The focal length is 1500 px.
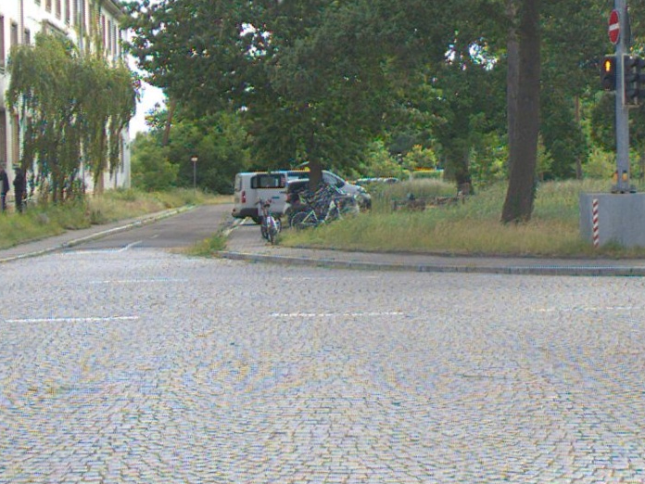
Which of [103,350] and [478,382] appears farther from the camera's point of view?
[103,350]

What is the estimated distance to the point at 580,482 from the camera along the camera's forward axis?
7.53 m

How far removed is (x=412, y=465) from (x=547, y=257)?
19.0 meters

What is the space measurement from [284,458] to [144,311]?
9.94 metres

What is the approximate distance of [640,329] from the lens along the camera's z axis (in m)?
14.8

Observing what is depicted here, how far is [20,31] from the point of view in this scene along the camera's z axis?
2422 inches

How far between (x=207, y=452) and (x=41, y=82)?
4881cm

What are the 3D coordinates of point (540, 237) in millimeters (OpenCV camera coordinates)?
(4179, -75, 28570)

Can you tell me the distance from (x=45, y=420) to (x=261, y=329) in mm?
5770

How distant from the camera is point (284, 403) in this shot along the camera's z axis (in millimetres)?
10350

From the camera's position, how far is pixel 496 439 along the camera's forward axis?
880 centimetres

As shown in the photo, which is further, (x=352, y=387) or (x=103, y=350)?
(x=103, y=350)

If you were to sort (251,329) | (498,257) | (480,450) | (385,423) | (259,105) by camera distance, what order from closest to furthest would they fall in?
(480,450)
(385,423)
(251,329)
(498,257)
(259,105)

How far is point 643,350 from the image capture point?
13.1 meters

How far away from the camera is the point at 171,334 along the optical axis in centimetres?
1510

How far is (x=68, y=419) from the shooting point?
9845 mm

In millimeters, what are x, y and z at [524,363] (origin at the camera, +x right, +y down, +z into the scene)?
(1671, 952, 12428)

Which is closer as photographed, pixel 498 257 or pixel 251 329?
pixel 251 329

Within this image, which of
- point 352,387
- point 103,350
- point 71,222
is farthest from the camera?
point 71,222

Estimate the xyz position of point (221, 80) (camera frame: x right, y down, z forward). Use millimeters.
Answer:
(-3111, -4746, 45922)

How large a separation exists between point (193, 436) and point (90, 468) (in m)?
0.98

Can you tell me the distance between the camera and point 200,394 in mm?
10821

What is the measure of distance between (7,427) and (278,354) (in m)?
3.85
